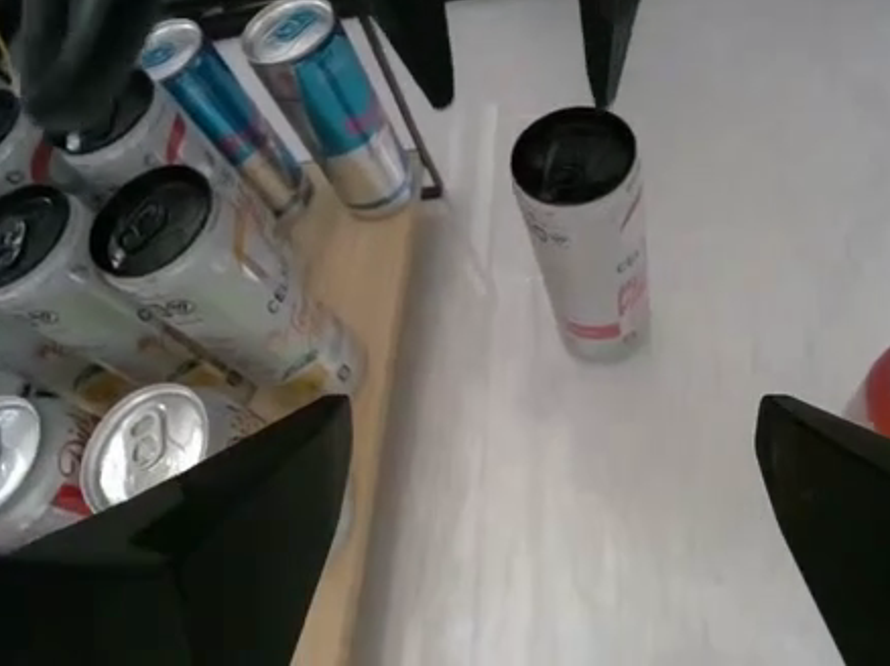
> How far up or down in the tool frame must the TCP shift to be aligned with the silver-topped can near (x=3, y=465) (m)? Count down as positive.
0.094
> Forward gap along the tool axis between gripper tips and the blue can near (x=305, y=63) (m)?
0.251
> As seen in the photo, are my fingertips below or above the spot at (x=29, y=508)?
above
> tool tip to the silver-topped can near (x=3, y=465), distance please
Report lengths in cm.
25.9
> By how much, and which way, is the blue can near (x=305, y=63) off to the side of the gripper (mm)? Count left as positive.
103
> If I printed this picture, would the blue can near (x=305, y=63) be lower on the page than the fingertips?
no
